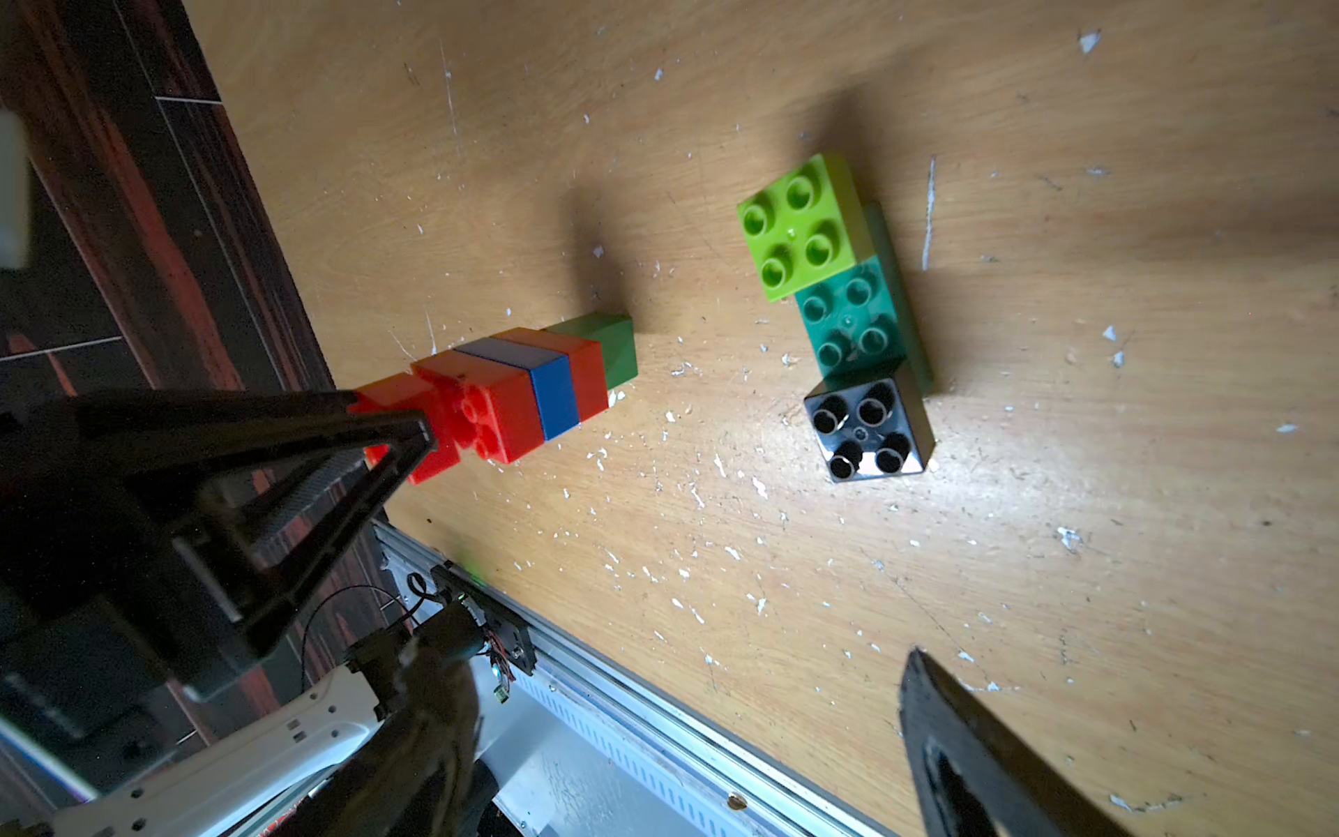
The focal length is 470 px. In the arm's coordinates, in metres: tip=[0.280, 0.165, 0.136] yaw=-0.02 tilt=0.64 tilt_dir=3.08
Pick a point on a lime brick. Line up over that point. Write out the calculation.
Lime brick: at (806, 234)
Spot straight below the gripper: (837, 481)
Error right in the image ~ -0.021 m
Error up in the image ~ 0.073 m
Image right, in the arm's axes = (cos(yaw), sin(yaw)) = (cos(-0.02), sin(-0.02)) = (1.000, -0.020)
Image up, in the arm's axes = (-sin(yaw), cos(yaw)) = (0.020, 1.000)
Move = error right * image right + error up * image up = -0.021 * (1.000, -0.020) + 0.073 * (0.020, 1.000) = (-0.020, 0.073) m
New position = tip + move = (0.280, 0.165) + (-0.020, 0.073) = (0.260, 0.238) m
Length of the move = sqrt((-0.020)**2 + 0.073**2) = 0.076 m
Lined up to begin with (within 0.02 m)? 0.076 >= 0.02, so no
